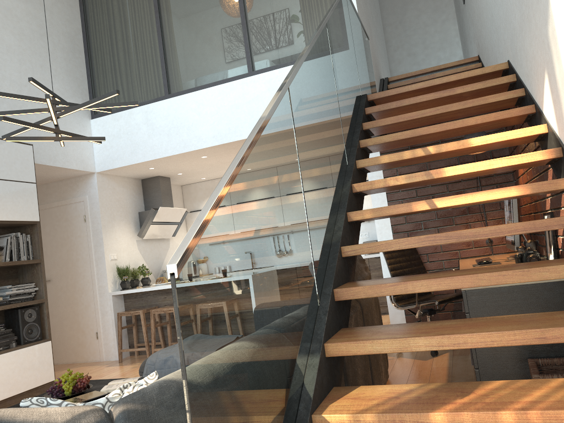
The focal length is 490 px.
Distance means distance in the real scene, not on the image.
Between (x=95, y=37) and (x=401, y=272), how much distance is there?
4.96m

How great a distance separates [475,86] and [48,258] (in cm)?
563

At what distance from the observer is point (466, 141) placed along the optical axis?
2.88 meters

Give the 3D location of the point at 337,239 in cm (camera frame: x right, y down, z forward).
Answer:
(27, 14, 237)

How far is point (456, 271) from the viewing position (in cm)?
215

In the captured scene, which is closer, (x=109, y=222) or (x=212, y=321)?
(x=212, y=321)

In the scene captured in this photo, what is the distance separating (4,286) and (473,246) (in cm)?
449

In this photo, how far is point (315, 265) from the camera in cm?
205

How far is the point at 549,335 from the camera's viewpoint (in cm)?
158

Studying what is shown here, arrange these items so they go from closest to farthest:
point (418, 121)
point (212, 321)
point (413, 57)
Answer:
point (212, 321) < point (418, 121) < point (413, 57)

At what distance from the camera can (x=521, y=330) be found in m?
1.61

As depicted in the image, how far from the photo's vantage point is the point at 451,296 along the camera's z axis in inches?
168

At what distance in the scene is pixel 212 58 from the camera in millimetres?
5844

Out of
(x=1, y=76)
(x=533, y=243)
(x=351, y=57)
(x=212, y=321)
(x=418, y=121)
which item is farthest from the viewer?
(x=1, y=76)

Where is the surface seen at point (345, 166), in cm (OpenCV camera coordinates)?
(39, -27, 299)

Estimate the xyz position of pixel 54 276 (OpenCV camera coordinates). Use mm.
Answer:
(-3016, 866, 6484)

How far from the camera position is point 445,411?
146cm

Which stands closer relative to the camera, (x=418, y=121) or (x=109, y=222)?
(x=418, y=121)

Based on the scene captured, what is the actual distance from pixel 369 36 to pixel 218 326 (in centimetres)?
548

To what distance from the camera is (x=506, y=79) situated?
3508mm

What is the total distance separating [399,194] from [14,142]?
152 inches

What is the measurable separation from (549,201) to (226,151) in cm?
393

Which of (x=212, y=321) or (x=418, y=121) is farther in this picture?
(x=418, y=121)
